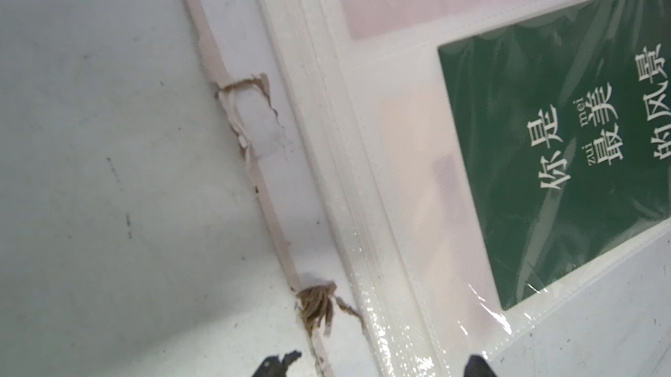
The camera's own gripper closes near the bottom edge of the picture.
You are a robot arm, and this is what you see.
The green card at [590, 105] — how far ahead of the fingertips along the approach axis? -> 3.4in
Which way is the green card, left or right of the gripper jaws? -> right
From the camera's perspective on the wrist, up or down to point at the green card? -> up
